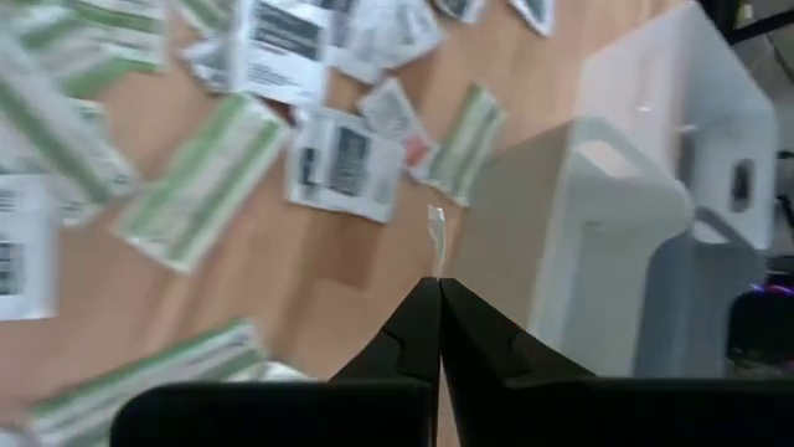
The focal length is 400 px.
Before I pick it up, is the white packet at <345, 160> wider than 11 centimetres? no
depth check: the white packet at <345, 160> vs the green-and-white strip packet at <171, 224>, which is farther the white packet
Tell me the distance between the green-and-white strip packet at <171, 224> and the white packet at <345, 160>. 8.9 centimetres
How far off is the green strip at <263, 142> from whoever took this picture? 19.8 centimetres
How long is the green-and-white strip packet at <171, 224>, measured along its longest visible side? 8.6 centimetres
